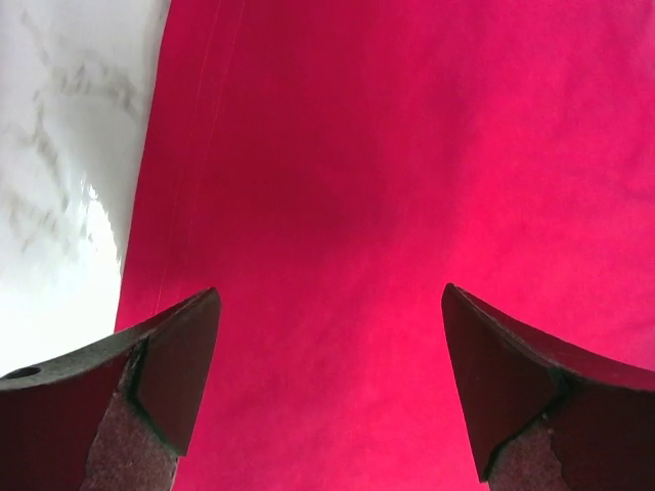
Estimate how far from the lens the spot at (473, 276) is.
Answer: 8.4 in
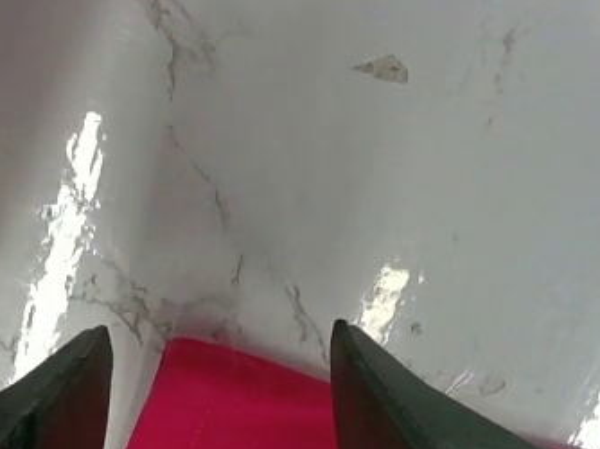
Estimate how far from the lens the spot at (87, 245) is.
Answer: 6.3 in
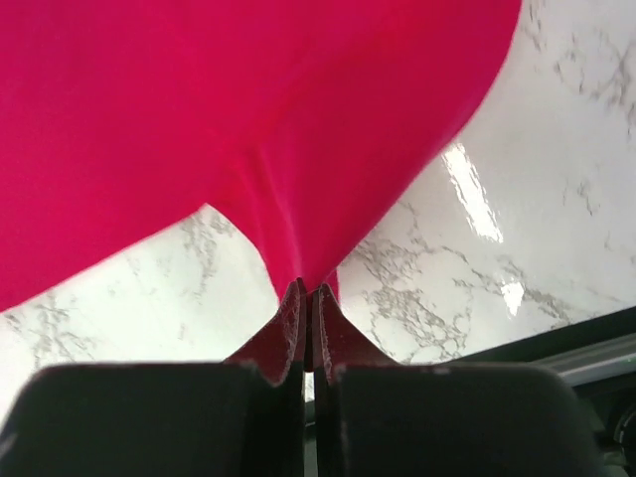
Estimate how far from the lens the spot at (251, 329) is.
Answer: 10.5 in
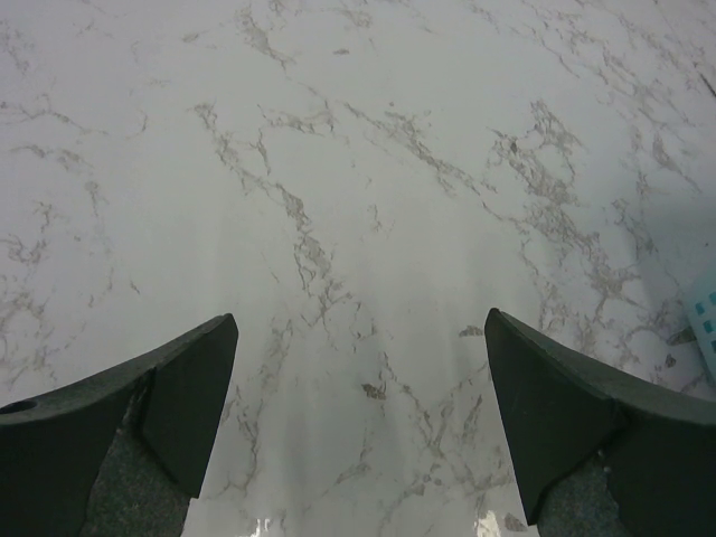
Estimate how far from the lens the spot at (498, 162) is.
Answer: 11.4 in
